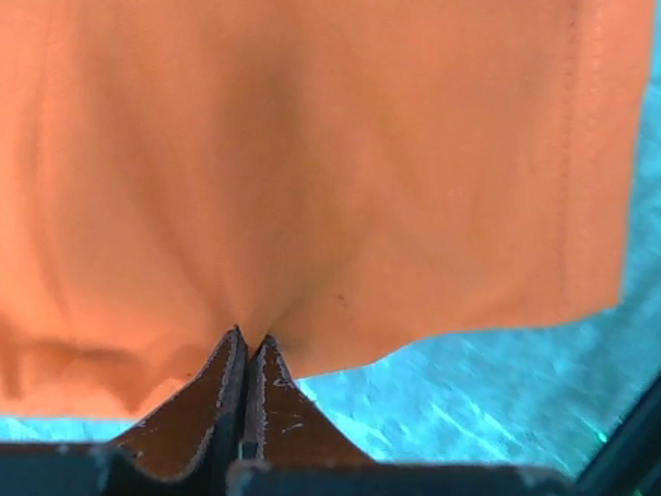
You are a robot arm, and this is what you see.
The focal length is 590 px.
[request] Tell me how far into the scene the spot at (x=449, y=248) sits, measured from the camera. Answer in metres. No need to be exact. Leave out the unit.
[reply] 0.17
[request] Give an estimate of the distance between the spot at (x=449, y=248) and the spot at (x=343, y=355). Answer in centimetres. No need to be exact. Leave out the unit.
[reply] 4
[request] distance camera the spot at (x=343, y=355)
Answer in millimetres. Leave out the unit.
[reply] 177
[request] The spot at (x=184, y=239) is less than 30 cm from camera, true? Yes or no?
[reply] yes
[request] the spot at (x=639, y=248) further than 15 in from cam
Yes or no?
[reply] no
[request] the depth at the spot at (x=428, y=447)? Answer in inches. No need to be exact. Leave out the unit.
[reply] 8
